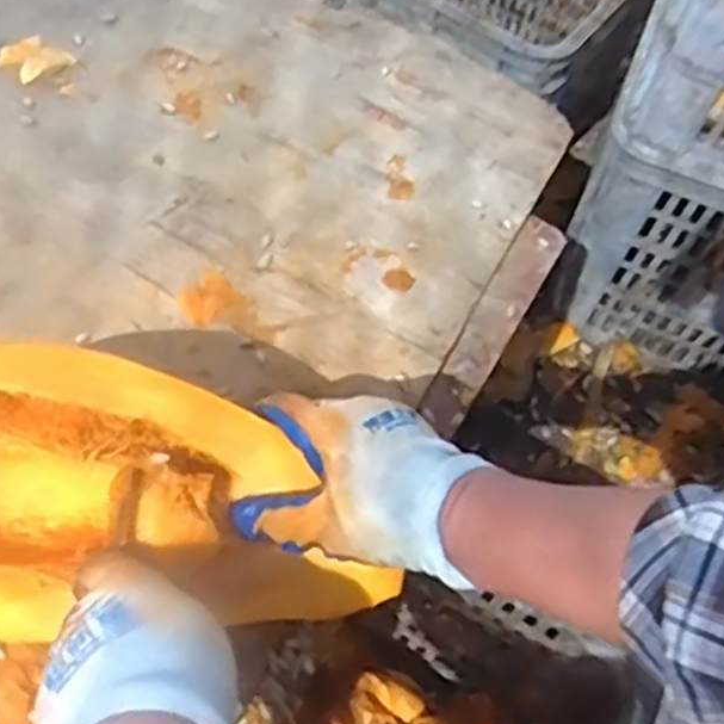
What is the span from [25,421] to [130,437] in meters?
0.056

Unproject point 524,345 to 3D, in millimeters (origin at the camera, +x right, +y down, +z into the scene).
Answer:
(182, -20, 1004)

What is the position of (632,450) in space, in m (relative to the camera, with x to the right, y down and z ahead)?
(0.286, 0.092, 0.958)

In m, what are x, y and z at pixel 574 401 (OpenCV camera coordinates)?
(0.233, 0.042, 0.987)

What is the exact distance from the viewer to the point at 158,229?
65.5 centimetres

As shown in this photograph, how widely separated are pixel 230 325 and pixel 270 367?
0.044 m

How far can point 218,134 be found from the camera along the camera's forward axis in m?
0.713

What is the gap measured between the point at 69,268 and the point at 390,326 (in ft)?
0.780

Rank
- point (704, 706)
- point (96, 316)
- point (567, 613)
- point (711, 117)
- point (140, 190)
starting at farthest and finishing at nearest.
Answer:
point (711, 117)
point (140, 190)
point (96, 316)
point (567, 613)
point (704, 706)

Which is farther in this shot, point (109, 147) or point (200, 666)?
point (109, 147)

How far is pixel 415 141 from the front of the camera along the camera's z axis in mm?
740

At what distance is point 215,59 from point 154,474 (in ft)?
1.508

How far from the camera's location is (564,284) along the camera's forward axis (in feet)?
3.289

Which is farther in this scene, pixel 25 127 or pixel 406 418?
pixel 25 127

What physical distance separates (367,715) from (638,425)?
1.472 feet

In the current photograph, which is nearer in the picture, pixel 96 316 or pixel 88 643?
pixel 88 643

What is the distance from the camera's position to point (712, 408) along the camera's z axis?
0.990 m

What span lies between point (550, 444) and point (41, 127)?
60.4 cm

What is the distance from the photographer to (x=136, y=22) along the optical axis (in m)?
0.791

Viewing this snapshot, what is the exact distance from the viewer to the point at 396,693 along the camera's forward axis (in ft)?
2.410

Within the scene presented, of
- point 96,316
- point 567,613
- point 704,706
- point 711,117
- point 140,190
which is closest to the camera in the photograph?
point 704,706

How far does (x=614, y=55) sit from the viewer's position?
105.8 centimetres

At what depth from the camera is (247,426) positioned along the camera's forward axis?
1.560 feet
